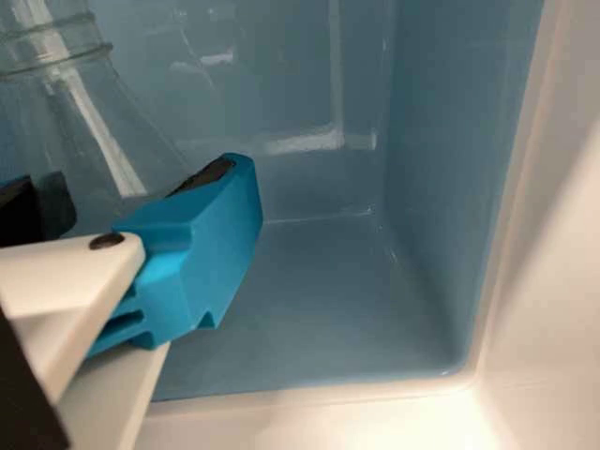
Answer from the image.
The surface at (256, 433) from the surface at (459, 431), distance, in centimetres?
It's about 6.3 cm.
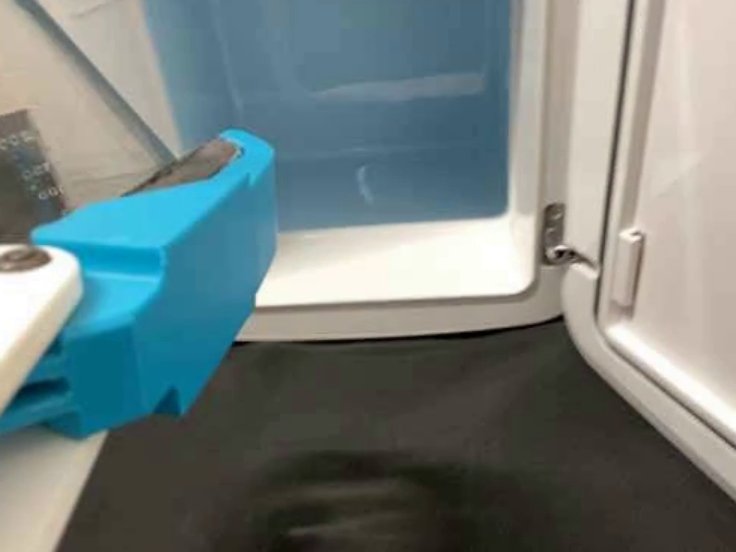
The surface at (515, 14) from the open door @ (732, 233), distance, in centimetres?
It's about 16.8 cm.
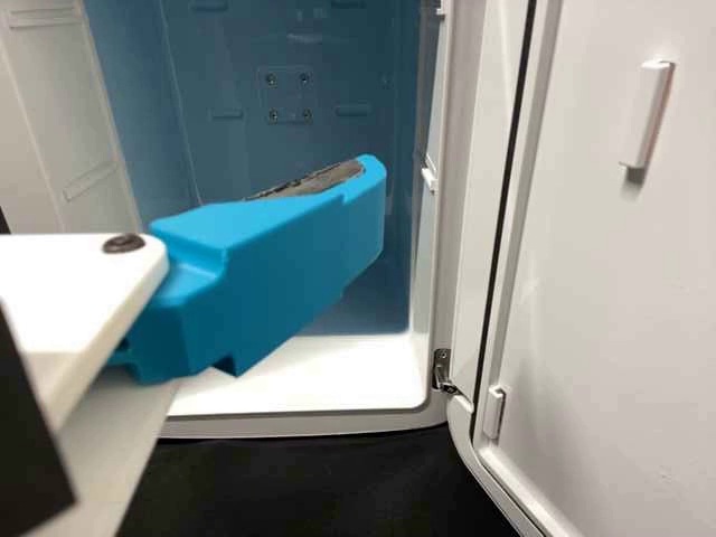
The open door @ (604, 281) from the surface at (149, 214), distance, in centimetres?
It's about 31.7 cm.
